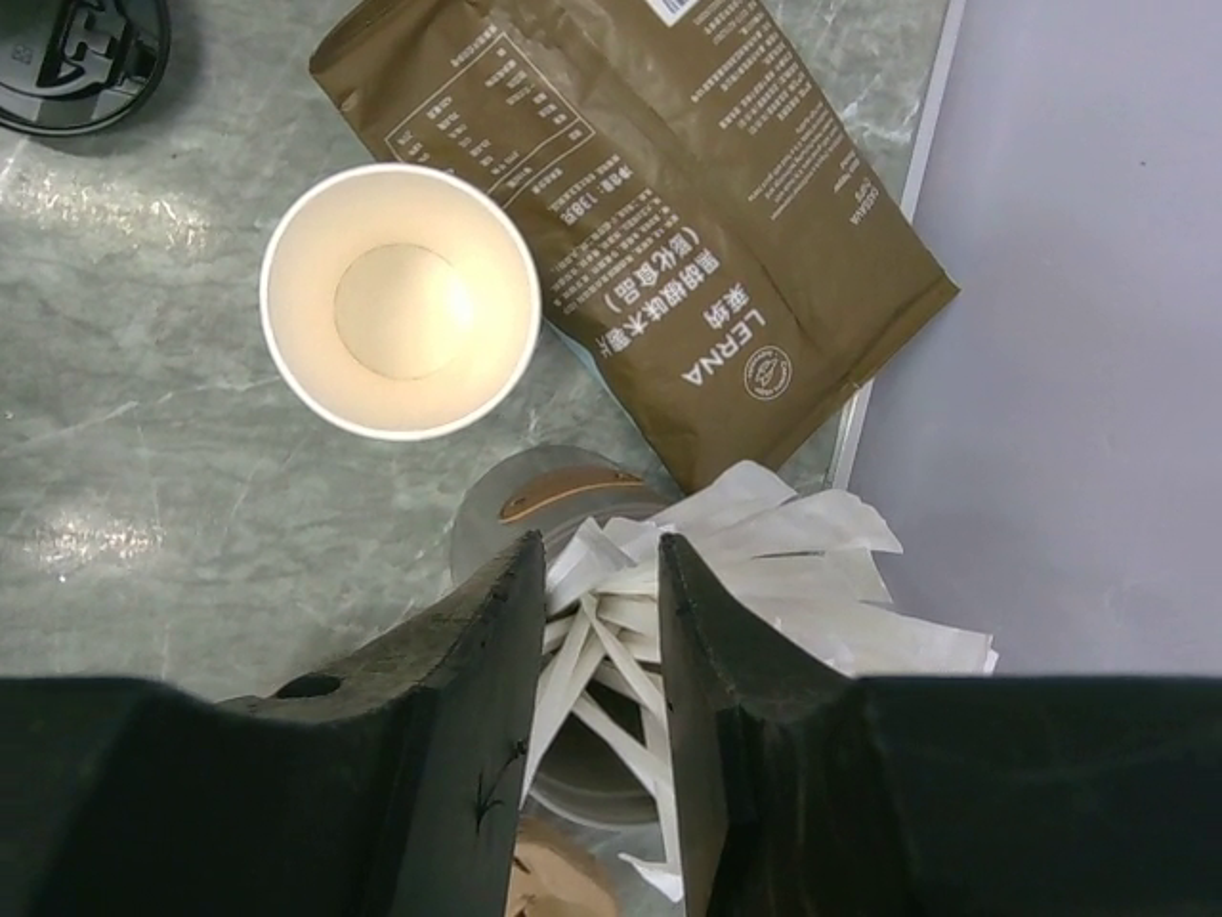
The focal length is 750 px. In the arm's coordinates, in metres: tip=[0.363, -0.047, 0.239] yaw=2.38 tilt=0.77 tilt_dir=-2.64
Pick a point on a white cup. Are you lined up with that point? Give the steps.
White cup: pixel (401, 300)
Where the gripper would land if lowered straight down: (486, 426)
Error right in the picture ≈ -0.038 m
Error up in the picture ≈ 0.059 m
Picture right, in the arm's axes = (cos(yaw), sin(yaw)) = (cos(2.38), sin(2.38)) = (-0.724, 0.690)
Picture up, in the arm's axes = (-sin(yaw), cos(yaw)) = (-0.690, -0.724)
Move = error right × picture right + error up × picture up = -0.038 × (-0.724, 0.690) + 0.059 × (-0.690, -0.724) = (-0.013, -0.069) m
Target = tip + move = (0.363, -0.047) + (-0.013, -0.069) = (0.350, -0.116) m
Length of the move = √((-0.013)² + (-0.069)²) = 0.070 m
Lined up (within 0.02 m)? 0.070 ≥ 0.02, so no
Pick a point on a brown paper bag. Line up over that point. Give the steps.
Brown paper bag: pixel (732, 266)
Where the gripper would land if lowered straight down: (486, 426)
Error right in the picture ≈ 0.109 m
Error up in the picture ≈ 0.076 m
Picture right, in the arm's axes = (cos(yaw), sin(yaw)) = (cos(2.38), sin(2.38)) = (-0.724, 0.690)
Picture up, in the arm's axes = (-sin(yaw), cos(yaw)) = (-0.690, -0.724)
Move = error right × picture right + error up × picture up = 0.109 × (-0.724, 0.690) + 0.076 × (-0.690, -0.724) = (-0.131, 0.020) m
Target = tip + move = (0.363, -0.047) + (-0.131, 0.020) = (0.232, -0.027) m
Length of the move = √((-0.131)² + 0.020²) = 0.133 m
Already lined up (within 0.02 m)? 0.133 ≥ 0.02, so no
